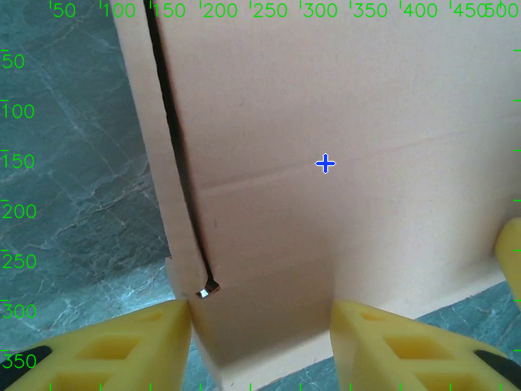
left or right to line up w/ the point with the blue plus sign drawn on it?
right

